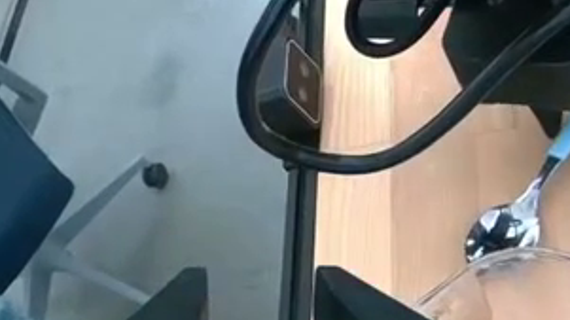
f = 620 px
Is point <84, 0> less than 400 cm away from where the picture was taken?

Yes

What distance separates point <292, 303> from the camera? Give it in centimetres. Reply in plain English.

Point <292, 303> appears at a camera distance of 35.7 cm.

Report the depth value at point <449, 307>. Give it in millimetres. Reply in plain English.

The camera is separated from point <449, 307> by 317 mm.

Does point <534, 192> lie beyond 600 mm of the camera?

No

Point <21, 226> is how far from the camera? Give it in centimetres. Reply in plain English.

The camera is separated from point <21, 226> by 103.8 cm.

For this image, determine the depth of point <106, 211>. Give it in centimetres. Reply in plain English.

From the viewpoint of this photo, point <106, 211> is 162.9 cm away.

